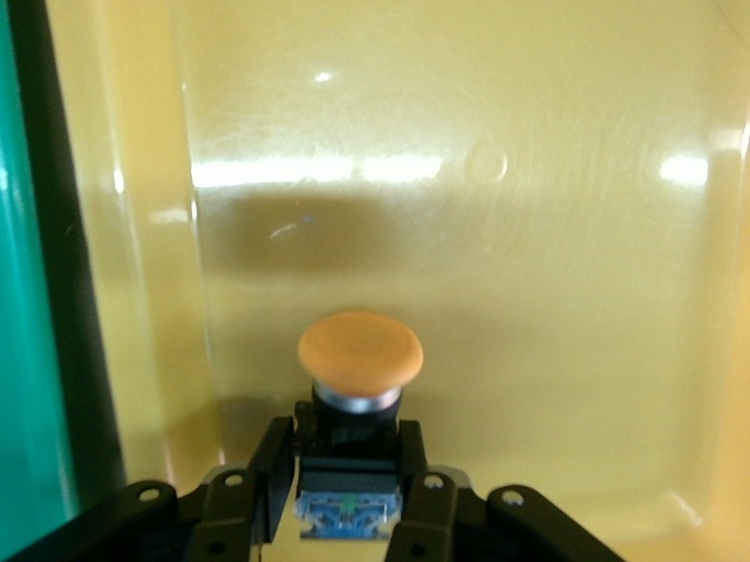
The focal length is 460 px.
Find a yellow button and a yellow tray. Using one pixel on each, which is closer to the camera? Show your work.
Yellow button: pixel (363, 354), depth ≈ 13.4 cm
Yellow tray: pixel (511, 178), depth ≈ 17.3 cm
Depths: 13.4 < 17.3
Closer: yellow button
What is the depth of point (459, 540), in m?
0.105
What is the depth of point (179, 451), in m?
0.155
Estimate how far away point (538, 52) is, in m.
0.166
